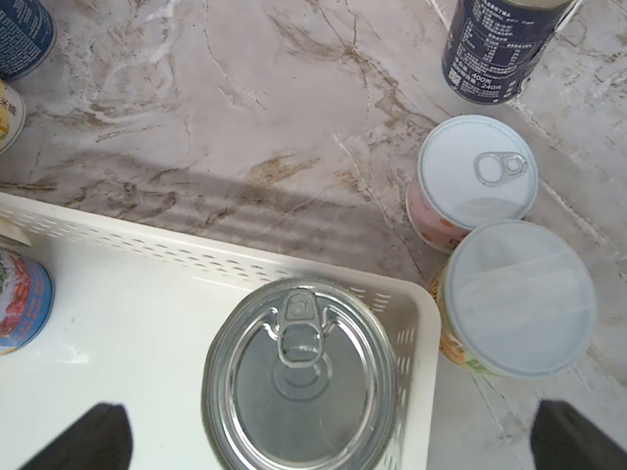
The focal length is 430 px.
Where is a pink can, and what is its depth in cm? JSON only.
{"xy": [465, 182], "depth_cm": 27.1}
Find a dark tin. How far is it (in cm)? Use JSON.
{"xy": [511, 4], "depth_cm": 26.6}
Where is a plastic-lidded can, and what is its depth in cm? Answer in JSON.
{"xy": [511, 296], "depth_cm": 22.1}
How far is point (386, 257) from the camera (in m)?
0.316
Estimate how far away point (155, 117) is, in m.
0.364
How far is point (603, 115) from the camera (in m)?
0.352
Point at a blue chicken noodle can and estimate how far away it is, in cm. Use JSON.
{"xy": [300, 389], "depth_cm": 18.7}
